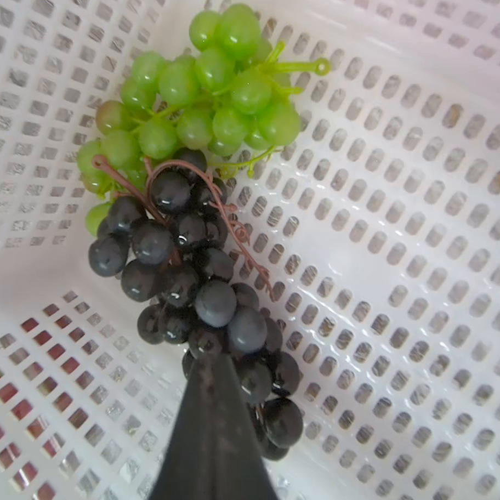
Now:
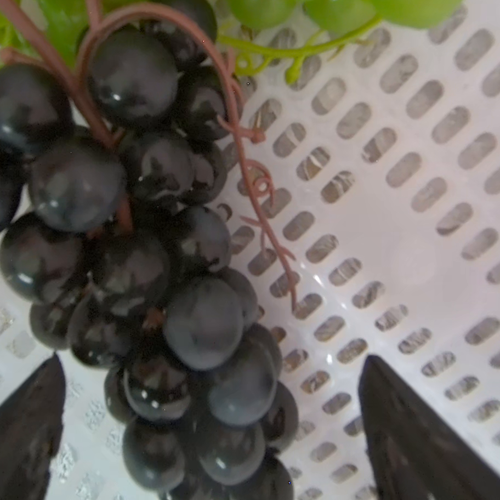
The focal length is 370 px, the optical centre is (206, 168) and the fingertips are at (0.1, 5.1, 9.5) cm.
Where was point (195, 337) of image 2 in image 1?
[208, 312]
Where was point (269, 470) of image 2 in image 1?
[283, 405]
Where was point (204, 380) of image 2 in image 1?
[224, 332]
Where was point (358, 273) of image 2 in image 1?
[316, 274]
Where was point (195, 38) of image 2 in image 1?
[192, 170]
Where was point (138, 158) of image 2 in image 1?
[177, 227]
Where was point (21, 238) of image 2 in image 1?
[130, 272]
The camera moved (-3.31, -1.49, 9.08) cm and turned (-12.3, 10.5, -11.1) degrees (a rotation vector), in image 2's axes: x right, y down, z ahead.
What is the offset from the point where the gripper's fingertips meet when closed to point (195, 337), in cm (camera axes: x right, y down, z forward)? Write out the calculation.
Match in image 1: (208, 312)
Lens distortion: small
Corrected for the turn = (208, 312) rotated by (12.3, -10.5, 11.1) degrees = (122, 220)
Shift in y = 220 - 337 = -117 px
Pixels from centre = 220 - 168 = 52 px
Depth = (focal length * move down - pixels from centre * move ahead) / shift = (370 * (-1.49) - 52 * 9.08) / (-117) = (-551.3 - 472.16) / (-117) = -1023.46 / (-117) = 8.7 cm
Right of the camera ~ -0.3 cm
Down from the camera ~ 3.7 cm
From the fingertips = (right, down, depth) - fingertips = (-0.3, 3.7, 8.7) - (0.1, 5.1, 9.5) = (-0.4, -1.4, -0.8) cm
Would closing now pinch that exact spot? maybe
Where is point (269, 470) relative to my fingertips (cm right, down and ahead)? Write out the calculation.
Match in image 1: (283, 405)
Lens distortion: small
Corrected for the turn = (283, 405) rotated by (12.3, -10.5, 11.1) degrees = (176, 306)
Shift in y = 306 - 470 = -164 px
Pixels from centre = 306 - 168 = 138 px
Depth = (focal length * move down - pixels from centre * move ahead) / shift = (370 * (-1.49) - 138 * 9.08) / (-164) = (-551.3 - 1253.04) / (-164) = -1804.34 / (-164) = 11.0 cm
Right of the camera ~ 1.9 cm
Down from the camera ~ 8.4 cm
From the fingertips = (right, down, depth) - fingertips = (1.9, 8.4, 11.0) - (0.1, 5.1, 9.5) = (1.8, 3.3, 1.5) cm
Would closing now pinch that exact spot? no
